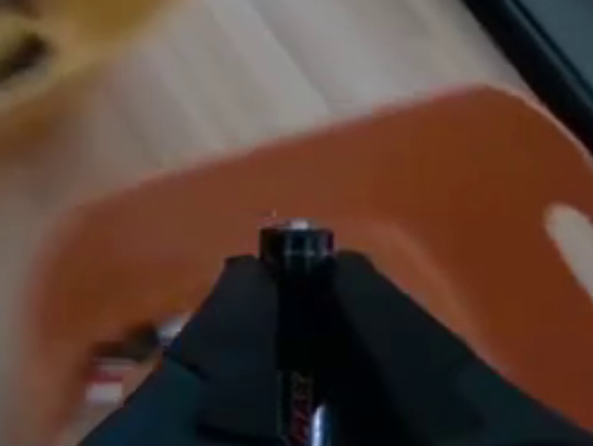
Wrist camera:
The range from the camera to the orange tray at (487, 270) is 304mm.
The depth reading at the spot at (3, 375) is 225mm.
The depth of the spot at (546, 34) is 417mm.
